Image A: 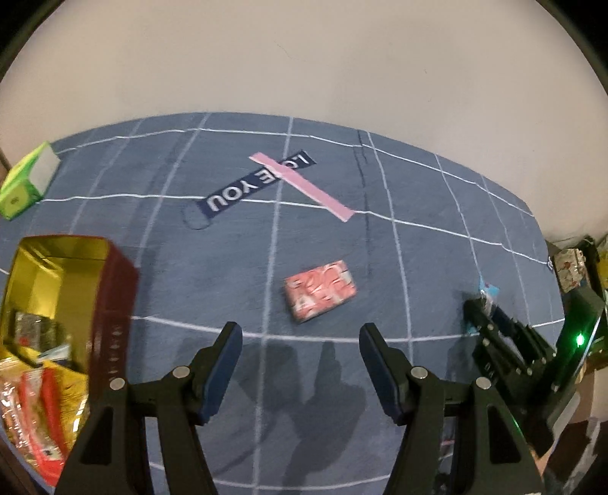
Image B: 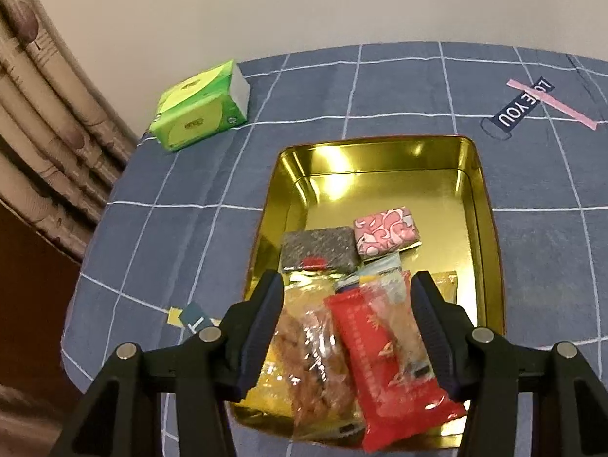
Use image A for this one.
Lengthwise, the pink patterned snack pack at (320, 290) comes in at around 2 in.
